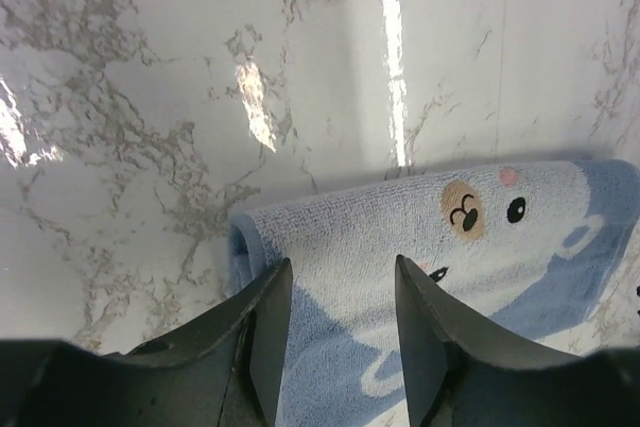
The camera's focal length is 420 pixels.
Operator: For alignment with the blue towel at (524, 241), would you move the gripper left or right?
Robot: Right
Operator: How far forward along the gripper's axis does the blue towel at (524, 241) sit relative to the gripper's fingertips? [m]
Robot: 0.053 metres
